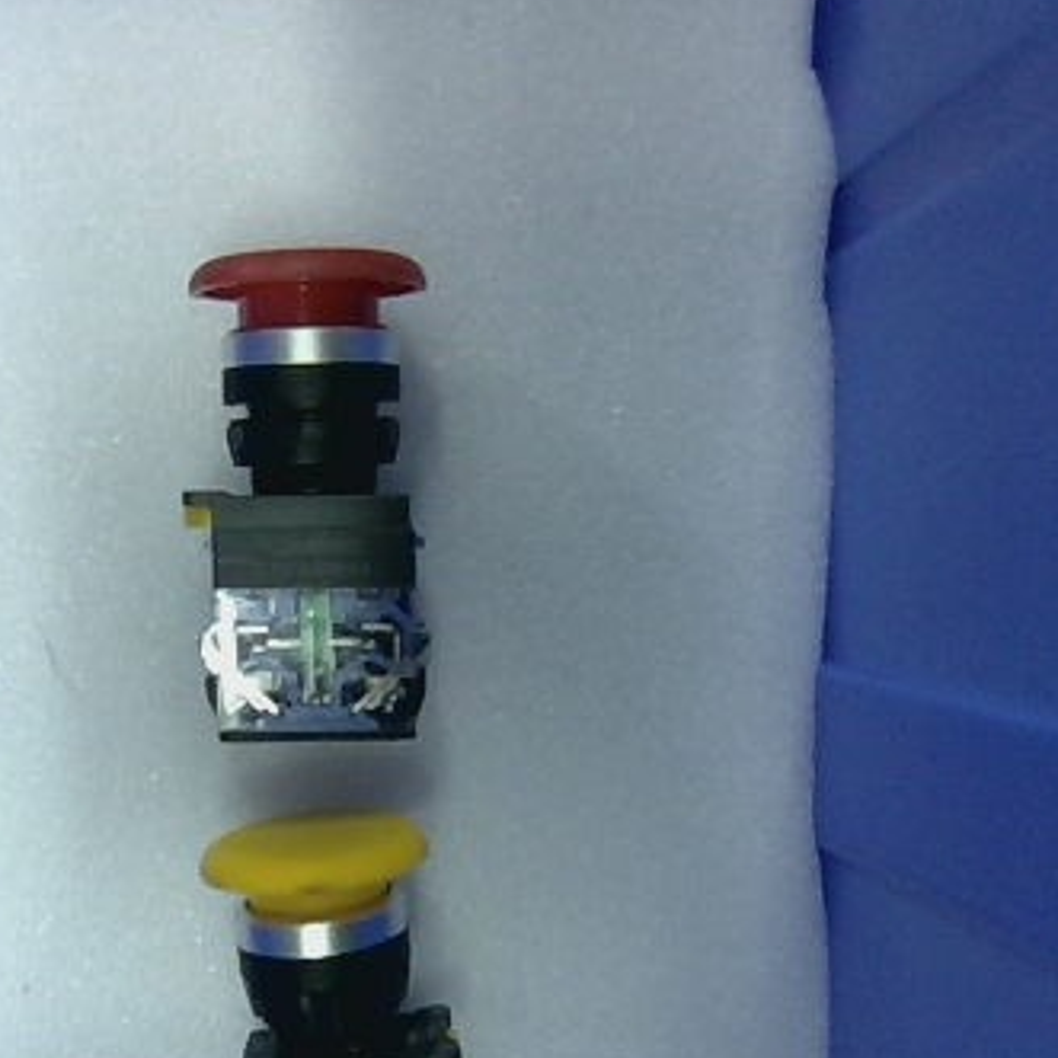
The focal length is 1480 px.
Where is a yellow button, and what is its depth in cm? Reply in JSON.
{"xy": [311, 867], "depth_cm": 24.2}
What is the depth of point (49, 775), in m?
0.269
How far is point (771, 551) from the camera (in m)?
0.264
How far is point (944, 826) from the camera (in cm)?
21.3
